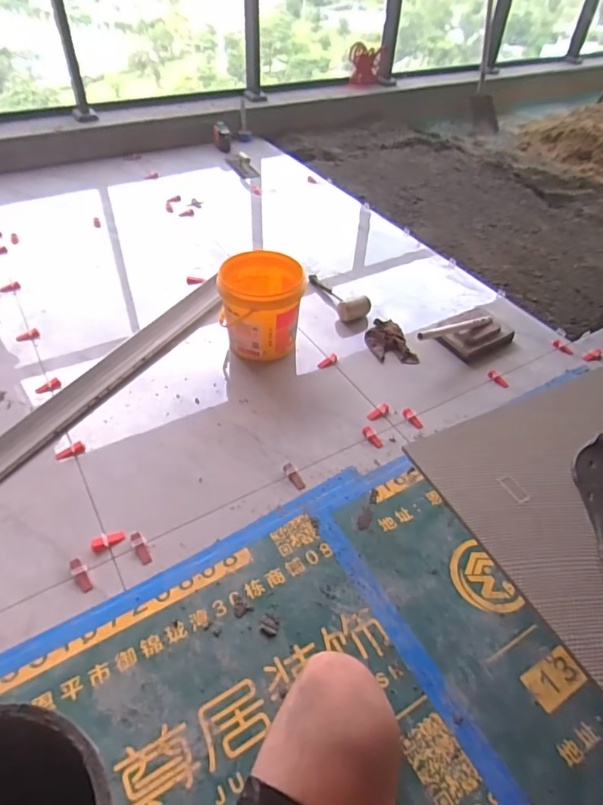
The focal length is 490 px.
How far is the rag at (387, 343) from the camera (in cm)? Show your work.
Edge pixels: (377, 318), (404, 363)
Actual span ≈ 15.9 cm
Span in pixels = √((404 − 377)² + (363 − 318)²) = 52 px
Distance = focal length × actual span / span in pixels = 490 × 15.9 / 52 = 149.8 cm
